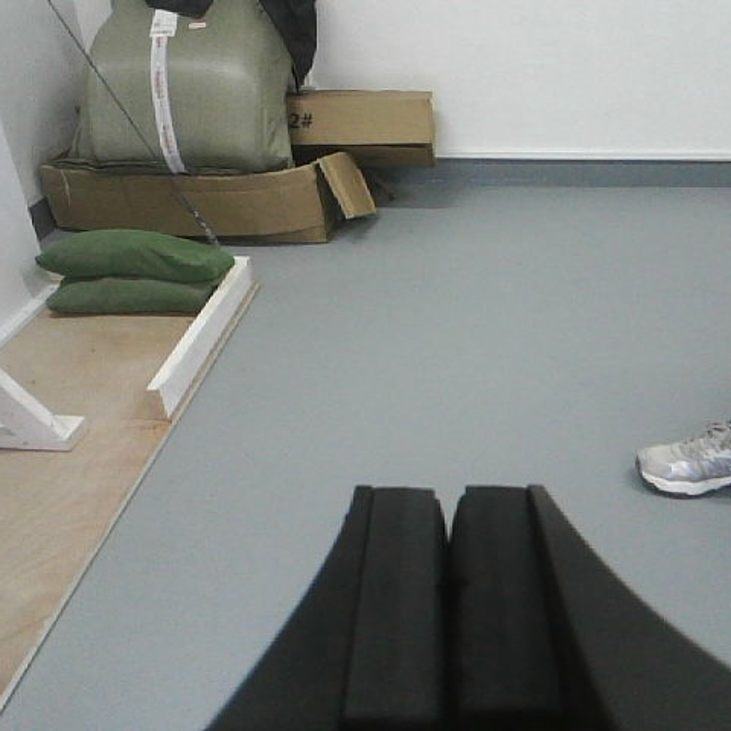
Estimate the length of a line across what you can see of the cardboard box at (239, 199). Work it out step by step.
Physical size ≈ 102.5 cm
Opposite edges: (50, 205), (371, 196)
Size in the image = sqrt((371 - 50)^2 + (205 - 196)^2) = 321 px
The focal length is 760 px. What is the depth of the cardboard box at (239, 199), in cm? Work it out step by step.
Depth = focal length * physical size / size in the image = 760 * 102.5 / 321 = 242.7 cm
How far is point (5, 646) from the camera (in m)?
1.144
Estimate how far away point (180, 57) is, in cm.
221.9
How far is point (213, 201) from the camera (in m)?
2.333
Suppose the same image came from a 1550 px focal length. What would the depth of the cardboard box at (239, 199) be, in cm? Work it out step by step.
Depth = focal length * physical size / size in the image = 1550 * 102.5 / 321 = 494.9 cm
